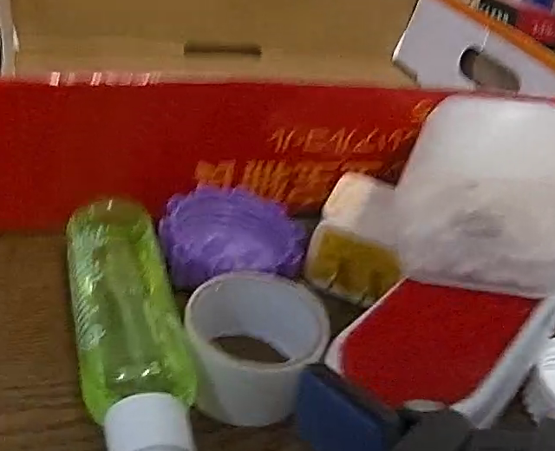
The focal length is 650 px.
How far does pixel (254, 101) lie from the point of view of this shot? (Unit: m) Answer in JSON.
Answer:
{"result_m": 0.243}
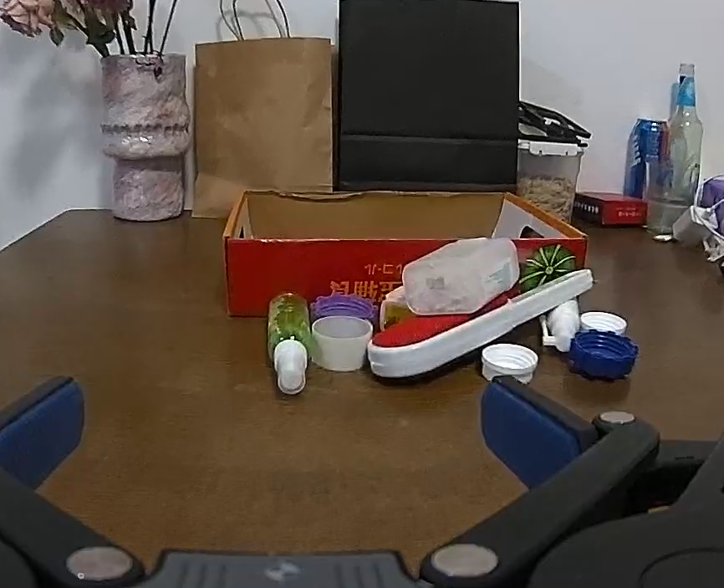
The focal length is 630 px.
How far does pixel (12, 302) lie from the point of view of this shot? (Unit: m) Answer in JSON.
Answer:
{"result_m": 0.525}
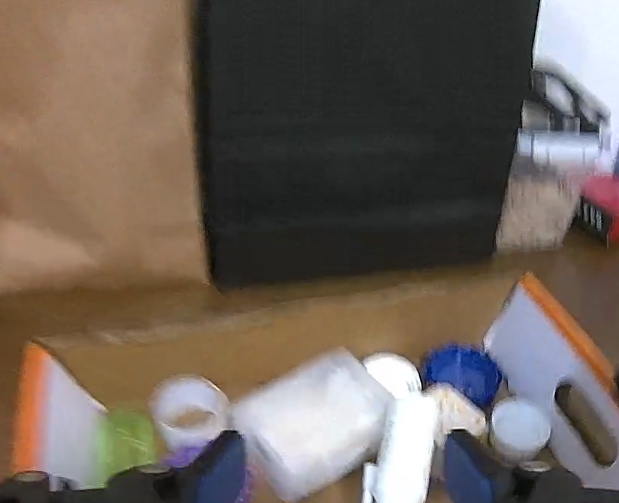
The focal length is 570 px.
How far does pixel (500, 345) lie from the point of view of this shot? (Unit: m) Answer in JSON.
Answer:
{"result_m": 0.396}
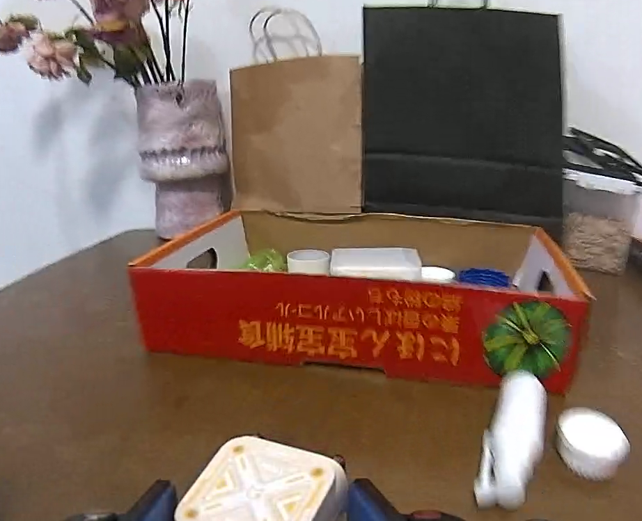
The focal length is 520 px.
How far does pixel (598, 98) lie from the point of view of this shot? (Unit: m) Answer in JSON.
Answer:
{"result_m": 0.642}
